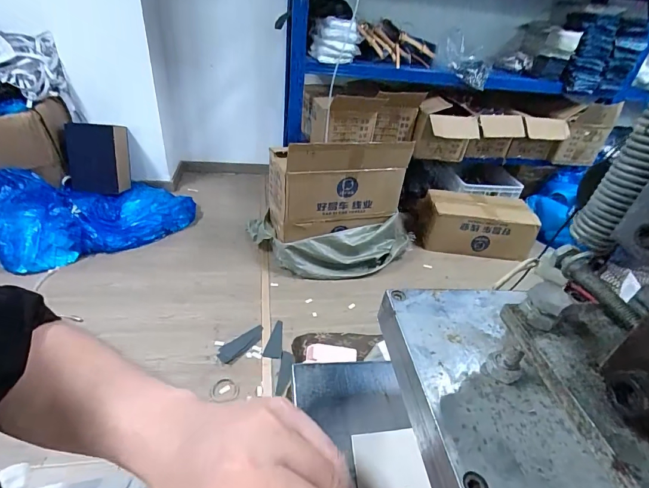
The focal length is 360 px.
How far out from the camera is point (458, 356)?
242 mm

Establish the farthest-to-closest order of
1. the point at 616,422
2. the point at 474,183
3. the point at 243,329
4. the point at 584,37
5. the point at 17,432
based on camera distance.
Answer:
the point at 474,183
the point at 584,37
the point at 243,329
the point at 17,432
the point at 616,422

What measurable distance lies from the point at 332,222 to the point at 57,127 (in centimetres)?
151.0

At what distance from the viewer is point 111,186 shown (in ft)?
7.106

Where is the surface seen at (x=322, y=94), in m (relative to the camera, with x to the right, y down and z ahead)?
(-0.010, -0.834, 2.014)

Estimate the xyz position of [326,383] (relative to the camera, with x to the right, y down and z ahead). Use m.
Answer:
(0.002, 0.123, 0.317)

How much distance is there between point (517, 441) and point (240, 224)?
74.16 inches

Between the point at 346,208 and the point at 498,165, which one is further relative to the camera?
the point at 498,165

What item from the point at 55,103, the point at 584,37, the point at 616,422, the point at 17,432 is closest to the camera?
the point at 616,422

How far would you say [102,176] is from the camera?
2.098m

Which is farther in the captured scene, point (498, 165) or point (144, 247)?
point (498, 165)

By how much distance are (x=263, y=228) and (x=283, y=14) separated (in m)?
0.934

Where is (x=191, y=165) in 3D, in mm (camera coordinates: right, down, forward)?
(-841, -495, 2279)

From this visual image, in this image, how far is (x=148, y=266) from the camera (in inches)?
63.98

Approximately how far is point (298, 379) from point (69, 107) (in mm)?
2101

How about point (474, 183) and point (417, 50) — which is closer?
point (417, 50)

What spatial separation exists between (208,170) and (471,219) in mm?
1595

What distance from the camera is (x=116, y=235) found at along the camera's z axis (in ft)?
5.583

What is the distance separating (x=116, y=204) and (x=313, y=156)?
1100 mm

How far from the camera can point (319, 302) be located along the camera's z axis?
5.282 ft

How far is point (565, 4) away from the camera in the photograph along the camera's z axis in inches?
55.58

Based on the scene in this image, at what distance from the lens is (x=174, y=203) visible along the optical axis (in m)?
1.954

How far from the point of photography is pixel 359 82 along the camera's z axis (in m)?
1.827
